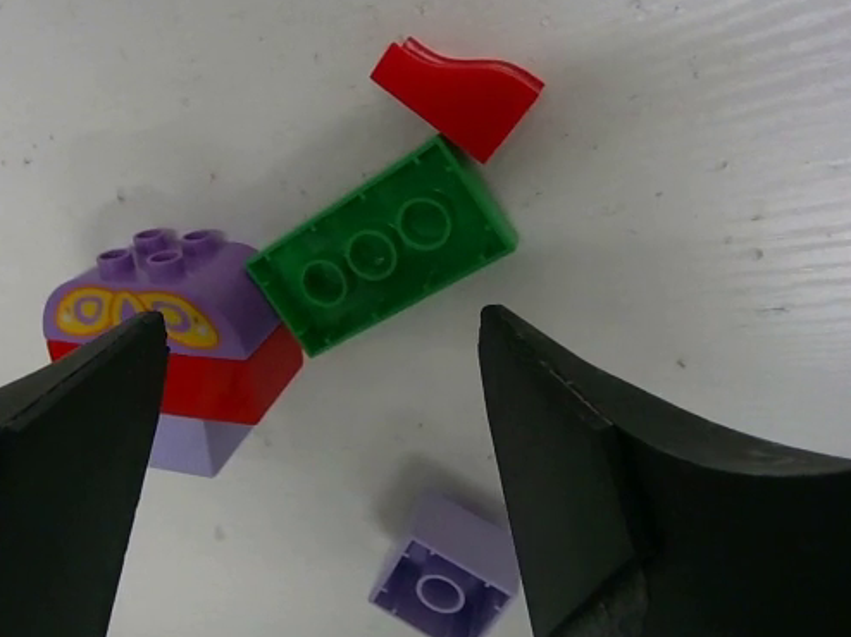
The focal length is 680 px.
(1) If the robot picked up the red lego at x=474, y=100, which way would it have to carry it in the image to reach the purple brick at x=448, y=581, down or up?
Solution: down
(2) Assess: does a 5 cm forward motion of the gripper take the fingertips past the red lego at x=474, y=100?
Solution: yep
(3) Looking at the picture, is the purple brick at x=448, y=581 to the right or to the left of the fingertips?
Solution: right
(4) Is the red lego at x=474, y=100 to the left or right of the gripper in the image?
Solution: right
